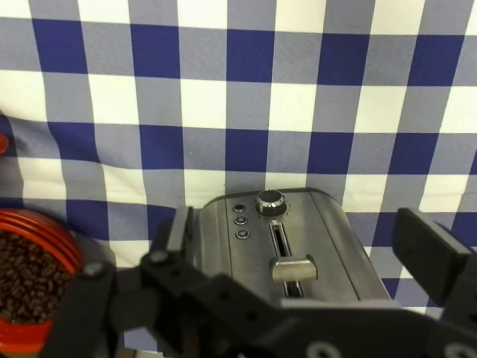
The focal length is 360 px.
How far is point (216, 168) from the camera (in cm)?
34.8
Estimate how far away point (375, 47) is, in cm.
30.3
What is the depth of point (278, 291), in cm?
24.4
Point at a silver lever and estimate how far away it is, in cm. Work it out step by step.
Position in the image: (294, 269)
Endpoints: (271, 271), (316, 267)
Apparent size = √((316 − 271)² + (271 − 267)²) = 45 px
Actual size ≈ 3.0 cm
Distance = focal length × actual size ÷ apparent size = 360 × 3.0 ÷ 45 = 24.0 cm
